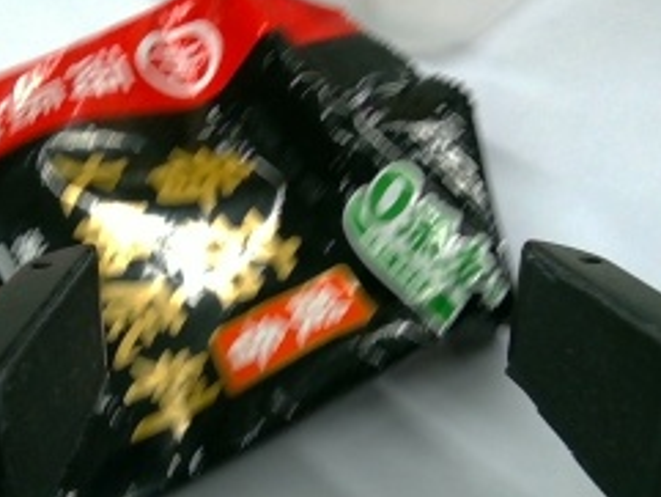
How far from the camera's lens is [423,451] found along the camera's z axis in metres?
0.132

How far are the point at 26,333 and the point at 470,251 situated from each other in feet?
0.287

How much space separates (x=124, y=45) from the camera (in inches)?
6.87

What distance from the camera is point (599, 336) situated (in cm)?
8.3

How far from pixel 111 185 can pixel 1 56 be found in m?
0.140

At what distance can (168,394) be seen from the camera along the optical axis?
121 millimetres

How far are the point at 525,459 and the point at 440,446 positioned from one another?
17 millimetres

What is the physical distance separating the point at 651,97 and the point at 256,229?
0.401ft

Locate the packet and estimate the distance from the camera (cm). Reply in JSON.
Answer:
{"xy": [198, 264], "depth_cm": 13.5}

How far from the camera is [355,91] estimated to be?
147 mm

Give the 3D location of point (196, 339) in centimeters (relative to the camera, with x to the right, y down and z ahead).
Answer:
(-2.9, 1.9, 12.6)

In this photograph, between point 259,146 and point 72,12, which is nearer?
point 259,146

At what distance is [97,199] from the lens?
0.475 feet

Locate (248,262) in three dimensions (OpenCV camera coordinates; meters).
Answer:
(-0.019, 0.003, 0.134)

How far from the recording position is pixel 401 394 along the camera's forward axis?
140mm

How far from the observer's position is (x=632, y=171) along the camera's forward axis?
16.7 cm

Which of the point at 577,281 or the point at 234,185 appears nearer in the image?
the point at 577,281

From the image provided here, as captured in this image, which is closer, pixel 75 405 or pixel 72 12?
pixel 75 405
